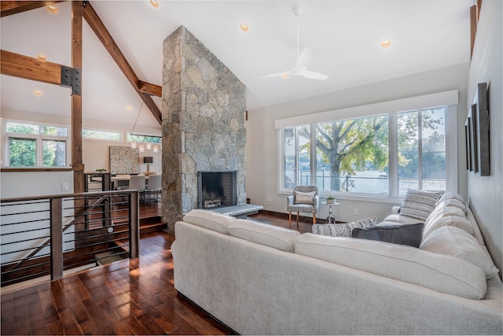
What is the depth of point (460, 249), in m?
1.09
